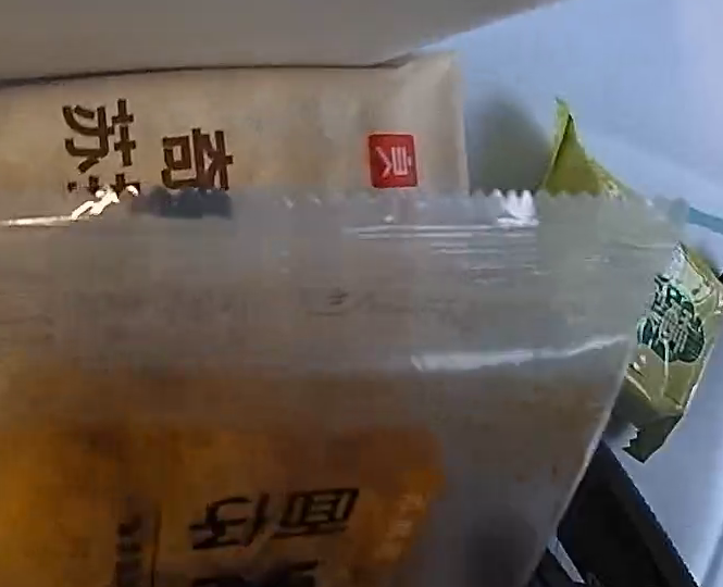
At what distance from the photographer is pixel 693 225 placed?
141 mm

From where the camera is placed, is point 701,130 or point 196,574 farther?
point 701,130

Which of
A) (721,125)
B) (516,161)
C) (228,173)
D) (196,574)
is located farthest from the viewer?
(721,125)

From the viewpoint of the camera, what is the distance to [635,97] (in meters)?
0.132

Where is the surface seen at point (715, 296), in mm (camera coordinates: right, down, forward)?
(76, -1, 128)

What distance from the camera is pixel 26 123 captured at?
85 mm

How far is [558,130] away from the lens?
0.122 metres

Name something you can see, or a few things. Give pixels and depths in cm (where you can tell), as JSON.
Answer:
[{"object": "beige packet", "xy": [112, 152], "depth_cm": 9.0}, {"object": "orange snack", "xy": [221, 533]}]

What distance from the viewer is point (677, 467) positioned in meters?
0.146

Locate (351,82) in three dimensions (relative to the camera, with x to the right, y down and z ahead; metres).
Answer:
(-0.001, -0.033, 0.103)

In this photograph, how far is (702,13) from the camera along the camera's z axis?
5.53 inches

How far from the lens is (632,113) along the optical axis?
0.132 meters

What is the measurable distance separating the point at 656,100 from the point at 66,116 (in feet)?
0.392

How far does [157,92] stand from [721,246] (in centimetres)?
13.0

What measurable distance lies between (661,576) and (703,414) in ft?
0.224

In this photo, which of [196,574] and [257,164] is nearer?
[196,574]

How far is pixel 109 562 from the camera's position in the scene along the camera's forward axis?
0.066 meters

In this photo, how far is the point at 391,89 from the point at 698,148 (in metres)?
0.082
